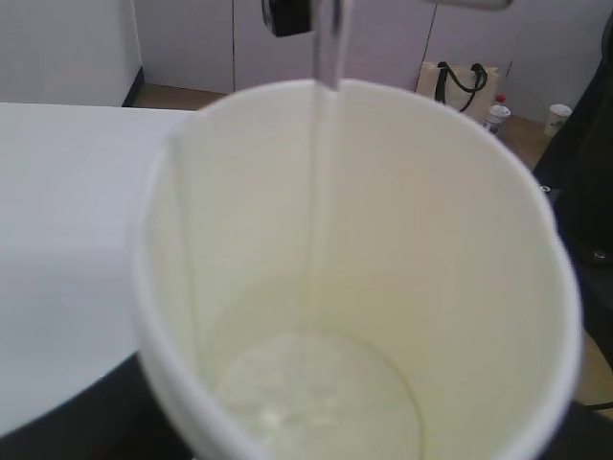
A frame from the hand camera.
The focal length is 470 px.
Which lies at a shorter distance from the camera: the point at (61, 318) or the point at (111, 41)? the point at (61, 318)
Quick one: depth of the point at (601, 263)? roughly 0.30 meters
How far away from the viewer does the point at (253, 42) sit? roughly 1.76 meters
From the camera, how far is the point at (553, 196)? roughly 0.34 meters
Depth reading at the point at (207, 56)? roughly 1.79 meters
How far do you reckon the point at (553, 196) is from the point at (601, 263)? roughly 0.06 meters
